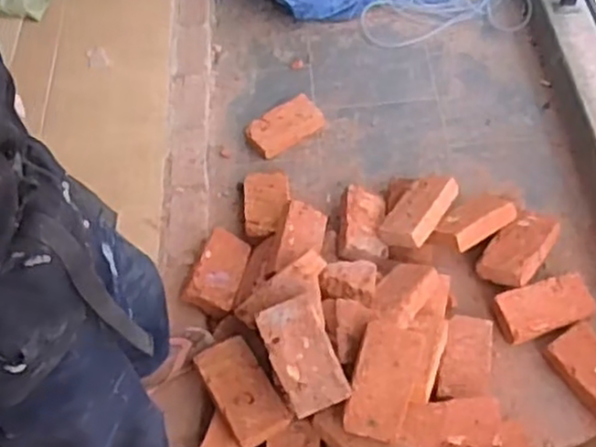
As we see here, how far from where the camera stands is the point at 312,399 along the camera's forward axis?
126.0 centimetres

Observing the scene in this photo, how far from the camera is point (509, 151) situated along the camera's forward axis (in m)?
1.771

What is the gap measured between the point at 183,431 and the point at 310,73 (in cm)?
96.1

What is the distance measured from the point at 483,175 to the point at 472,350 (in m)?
0.468

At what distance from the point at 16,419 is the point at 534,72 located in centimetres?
158.1

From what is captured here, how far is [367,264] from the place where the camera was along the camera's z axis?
4.840 feet

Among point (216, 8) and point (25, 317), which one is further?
point (216, 8)

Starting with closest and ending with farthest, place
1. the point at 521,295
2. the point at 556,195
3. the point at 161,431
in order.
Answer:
the point at 161,431 < the point at 521,295 < the point at 556,195

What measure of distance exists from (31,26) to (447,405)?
1.429 meters

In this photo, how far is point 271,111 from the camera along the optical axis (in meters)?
1.809

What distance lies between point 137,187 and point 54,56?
0.478 m

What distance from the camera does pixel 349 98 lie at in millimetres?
1862

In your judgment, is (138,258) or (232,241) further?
(232,241)

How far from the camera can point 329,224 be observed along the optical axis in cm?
166.8

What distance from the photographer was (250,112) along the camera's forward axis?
6.078 feet

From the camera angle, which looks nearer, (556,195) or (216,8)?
(556,195)

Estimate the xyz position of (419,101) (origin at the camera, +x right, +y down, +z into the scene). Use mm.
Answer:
(309, -310, 1850)

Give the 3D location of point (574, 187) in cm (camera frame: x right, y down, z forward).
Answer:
(64.5, -8.3, 169.9)

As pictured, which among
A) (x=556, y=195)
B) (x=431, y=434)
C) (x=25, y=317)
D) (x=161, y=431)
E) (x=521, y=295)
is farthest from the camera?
(x=556, y=195)

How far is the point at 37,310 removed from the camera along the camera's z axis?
24.36 inches

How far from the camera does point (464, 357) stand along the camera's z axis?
1.462 metres

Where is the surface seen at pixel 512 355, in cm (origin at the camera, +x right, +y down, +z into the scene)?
(43.5, 26.7, 148.7)

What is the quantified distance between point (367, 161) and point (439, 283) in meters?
0.376
